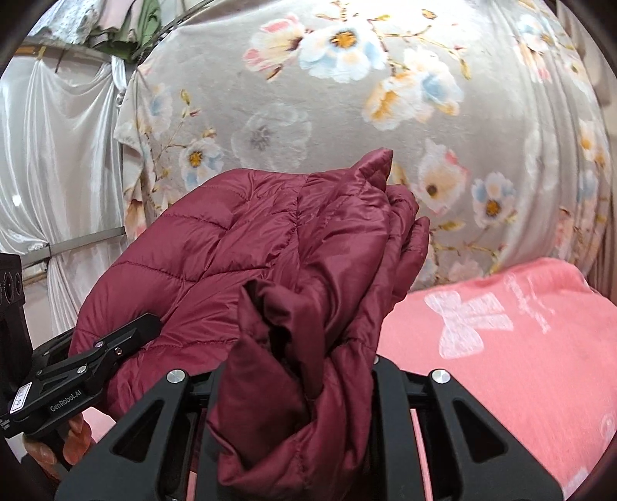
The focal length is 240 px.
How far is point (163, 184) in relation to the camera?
26.28 inches

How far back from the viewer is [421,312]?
1.885ft

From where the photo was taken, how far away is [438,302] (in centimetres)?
59.2

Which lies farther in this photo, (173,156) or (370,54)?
(173,156)

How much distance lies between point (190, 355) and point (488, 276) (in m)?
0.775

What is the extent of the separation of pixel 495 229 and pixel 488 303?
21.4 cm

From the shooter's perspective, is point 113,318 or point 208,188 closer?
point 113,318

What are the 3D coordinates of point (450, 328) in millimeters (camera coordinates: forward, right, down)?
(475, 342, 191)

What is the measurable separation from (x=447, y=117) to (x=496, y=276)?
48.7 cm

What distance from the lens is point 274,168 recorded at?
0.563 metres

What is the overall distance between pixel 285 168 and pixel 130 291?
1.606ft

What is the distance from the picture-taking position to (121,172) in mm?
613

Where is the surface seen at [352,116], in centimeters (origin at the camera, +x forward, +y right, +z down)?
(49.2, 10.3, -31.3)

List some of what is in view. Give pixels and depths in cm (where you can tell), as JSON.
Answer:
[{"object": "floral sheet", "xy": [386, 116], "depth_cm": 48.4}, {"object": "white satin curtain", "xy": [50, 154]}, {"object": "pink blanket", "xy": [521, 347]}]

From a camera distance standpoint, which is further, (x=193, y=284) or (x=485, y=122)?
(x=485, y=122)

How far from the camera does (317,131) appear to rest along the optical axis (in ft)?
1.686

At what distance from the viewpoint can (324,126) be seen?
20.01 inches

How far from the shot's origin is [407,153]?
1.680ft
